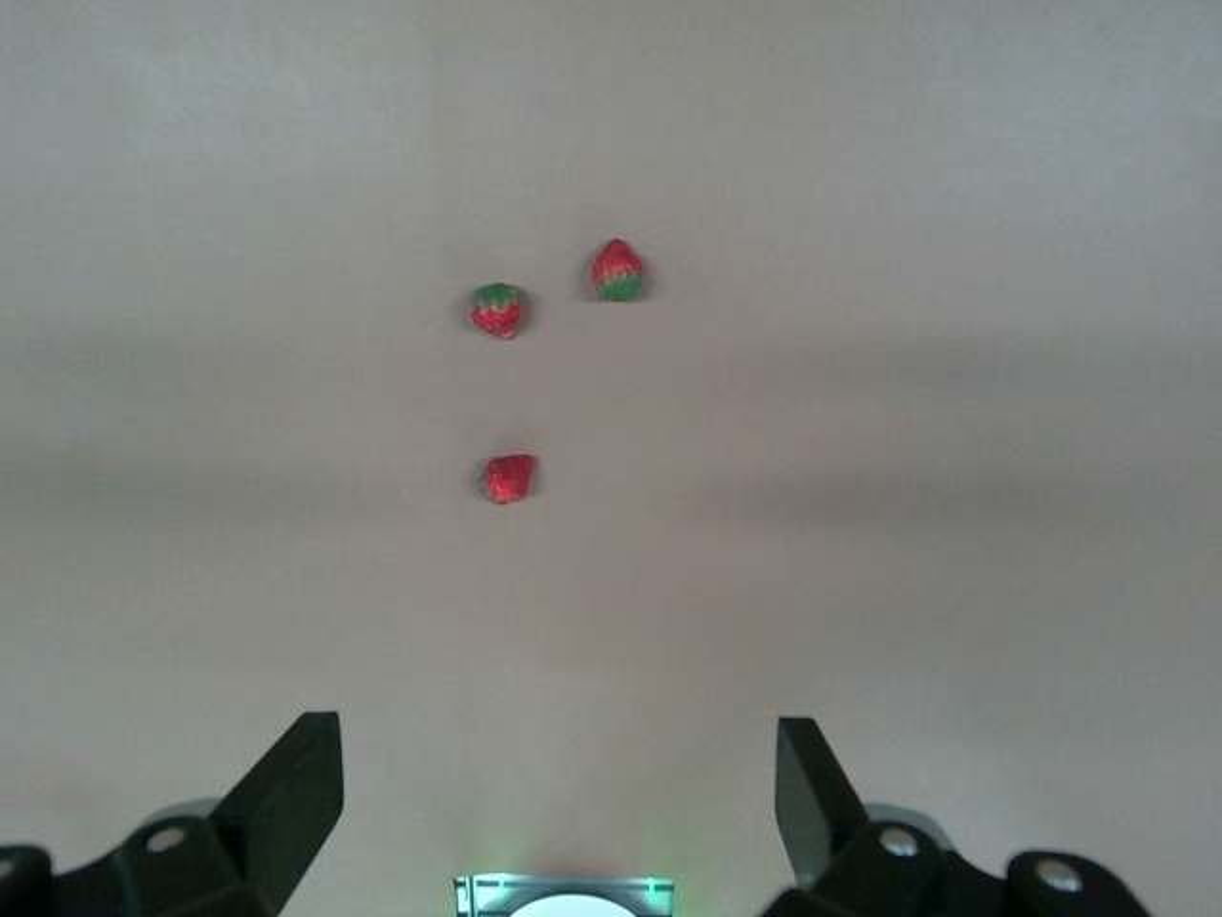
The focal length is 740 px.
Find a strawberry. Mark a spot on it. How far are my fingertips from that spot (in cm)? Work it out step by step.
Where the fingertips would meet: pixel (567, 730), depth: about 16.4 cm
Strawberry: pixel (617, 272), depth: about 45.0 cm
Forward = object depth - fingertip depth = 45.0 - 16.4 = 28.6 cm
Right of the fingertips: about 1.2 cm
Down from the fingertips: about -17.5 cm
Straight-line distance = sqrt(forward^2 + right^2 + down^2) = sqrt(28.6^2 + 1.2^2 + (-17.5)^2) = 33.6 cm
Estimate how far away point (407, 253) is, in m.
0.47
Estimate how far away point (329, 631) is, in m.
0.57
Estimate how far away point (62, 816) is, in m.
0.64
